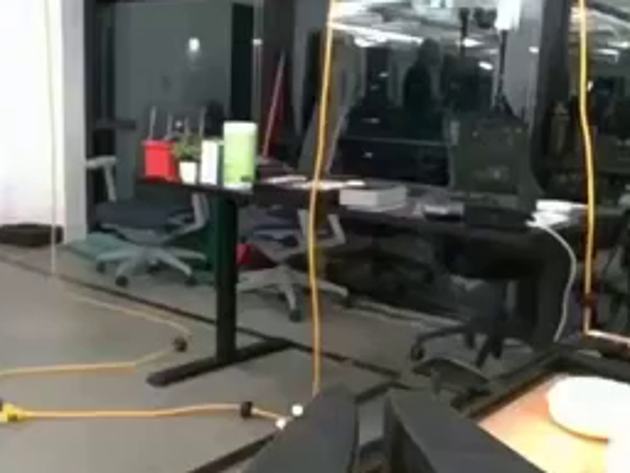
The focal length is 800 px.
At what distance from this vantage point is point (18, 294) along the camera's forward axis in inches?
162.19

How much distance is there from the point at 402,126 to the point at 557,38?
84.6 cm

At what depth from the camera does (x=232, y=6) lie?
454.2 cm

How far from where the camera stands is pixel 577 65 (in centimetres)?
352.5

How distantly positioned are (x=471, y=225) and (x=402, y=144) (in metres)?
1.698

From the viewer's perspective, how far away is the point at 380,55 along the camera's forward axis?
162.37 inches

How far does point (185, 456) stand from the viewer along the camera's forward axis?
2449 mm

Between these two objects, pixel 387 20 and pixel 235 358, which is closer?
pixel 235 358

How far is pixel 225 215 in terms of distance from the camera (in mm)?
3042

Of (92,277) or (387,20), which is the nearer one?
(387,20)

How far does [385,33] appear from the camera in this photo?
4.121 m

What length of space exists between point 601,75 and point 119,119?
287.7 cm

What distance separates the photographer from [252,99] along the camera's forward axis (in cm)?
447.5

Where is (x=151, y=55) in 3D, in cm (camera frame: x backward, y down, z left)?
(-488.0, -109.3, 99.5)

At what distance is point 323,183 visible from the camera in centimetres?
251.6

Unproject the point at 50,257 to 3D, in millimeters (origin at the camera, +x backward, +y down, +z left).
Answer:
(-4982, 133, 1667)

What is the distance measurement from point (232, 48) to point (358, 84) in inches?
33.41

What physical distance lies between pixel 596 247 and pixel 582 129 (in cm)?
138.3

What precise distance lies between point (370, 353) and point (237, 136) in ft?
4.313

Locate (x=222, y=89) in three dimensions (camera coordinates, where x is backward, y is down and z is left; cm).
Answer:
(-462.2, -83.6, 53.2)

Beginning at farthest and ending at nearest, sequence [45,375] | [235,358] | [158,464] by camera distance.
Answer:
[235,358]
[45,375]
[158,464]

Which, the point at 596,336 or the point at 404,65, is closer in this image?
the point at 596,336

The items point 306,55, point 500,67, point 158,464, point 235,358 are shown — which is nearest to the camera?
point 158,464
